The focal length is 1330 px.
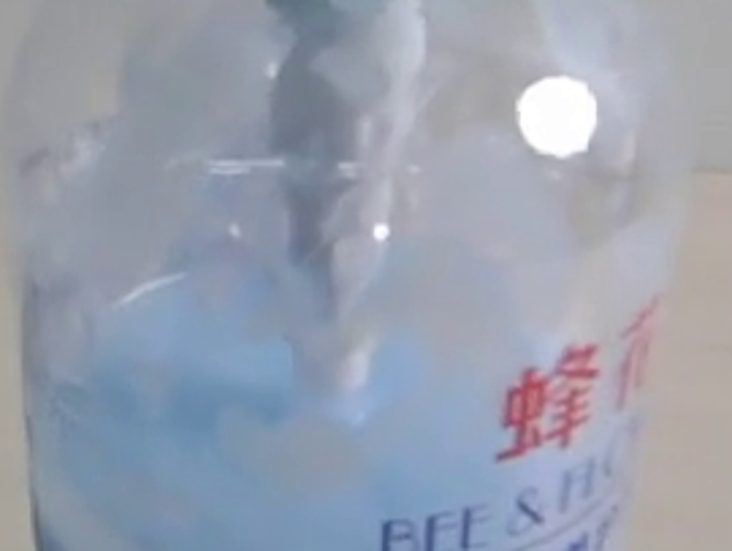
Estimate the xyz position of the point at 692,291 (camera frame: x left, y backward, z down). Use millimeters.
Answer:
(-113, -466, 6)

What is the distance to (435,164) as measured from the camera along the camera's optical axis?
0.142 m

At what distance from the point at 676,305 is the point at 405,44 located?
13.01 inches

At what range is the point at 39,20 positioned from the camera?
52.3 cm

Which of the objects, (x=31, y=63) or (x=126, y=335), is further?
(x=31, y=63)

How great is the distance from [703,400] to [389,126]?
0.288 m

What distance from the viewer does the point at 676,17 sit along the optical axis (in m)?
0.518

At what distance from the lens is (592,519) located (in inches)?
6.65

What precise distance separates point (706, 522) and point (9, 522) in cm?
18.5

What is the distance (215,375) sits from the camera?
145 mm

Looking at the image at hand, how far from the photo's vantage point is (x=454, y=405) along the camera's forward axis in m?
0.145

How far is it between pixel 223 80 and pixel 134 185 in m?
0.015

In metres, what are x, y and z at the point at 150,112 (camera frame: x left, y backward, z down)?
(0.023, -0.143, -0.017)

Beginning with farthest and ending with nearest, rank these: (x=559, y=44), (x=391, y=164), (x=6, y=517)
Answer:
(x=559, y=44)
(x=6, y=517)
(x=391, y=164)

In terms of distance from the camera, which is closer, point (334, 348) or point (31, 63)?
point (334, 348)

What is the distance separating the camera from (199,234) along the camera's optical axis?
0.467 ft

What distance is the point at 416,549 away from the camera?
152mm

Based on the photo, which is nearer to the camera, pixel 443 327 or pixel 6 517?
pixel 443 327

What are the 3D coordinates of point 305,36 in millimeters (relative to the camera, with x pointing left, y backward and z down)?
(7, -143, -25)

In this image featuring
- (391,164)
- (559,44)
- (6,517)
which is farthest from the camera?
(559,44)

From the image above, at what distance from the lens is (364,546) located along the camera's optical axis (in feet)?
0.495
